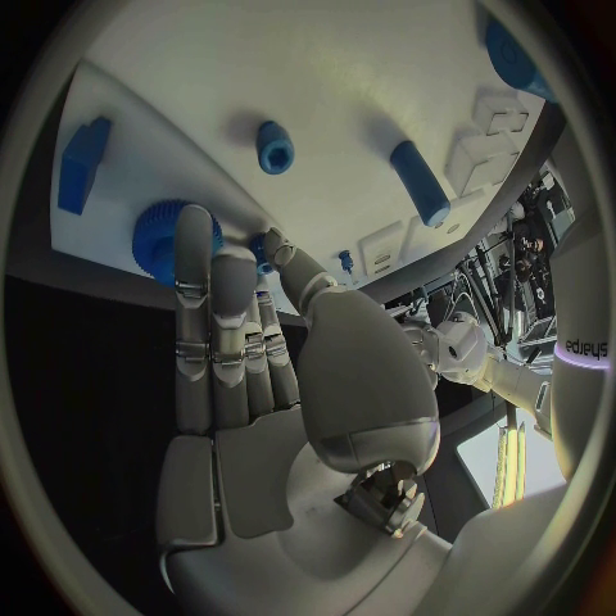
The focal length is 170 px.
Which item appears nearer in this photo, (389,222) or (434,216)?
(434,216)

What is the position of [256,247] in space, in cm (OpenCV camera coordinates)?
(-3.5, -3.6, 12.2)

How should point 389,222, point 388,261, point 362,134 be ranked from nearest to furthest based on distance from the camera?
point 362,134 < point 389,222 < point 388,261

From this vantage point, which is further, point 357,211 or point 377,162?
point 357,211

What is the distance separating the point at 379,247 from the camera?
0.581 feet

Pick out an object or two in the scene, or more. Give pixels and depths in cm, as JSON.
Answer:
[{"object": "blue gear", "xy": [159, 243], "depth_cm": 7.5}]

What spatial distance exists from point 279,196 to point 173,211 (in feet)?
0.189

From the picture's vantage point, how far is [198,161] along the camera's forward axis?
2.38 inches

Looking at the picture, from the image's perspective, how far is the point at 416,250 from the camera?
231mm

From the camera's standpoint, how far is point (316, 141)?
2.44 inches

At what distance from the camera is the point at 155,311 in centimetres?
17.2

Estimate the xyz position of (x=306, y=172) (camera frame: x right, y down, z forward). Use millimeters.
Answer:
(1, -54, 76)

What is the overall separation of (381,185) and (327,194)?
0.124 ft

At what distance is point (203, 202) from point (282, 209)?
0.153 feet

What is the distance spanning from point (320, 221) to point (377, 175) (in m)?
0.049

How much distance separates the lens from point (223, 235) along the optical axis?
110 millimetres

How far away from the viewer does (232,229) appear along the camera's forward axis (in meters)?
0.108

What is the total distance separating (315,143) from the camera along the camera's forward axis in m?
0.062
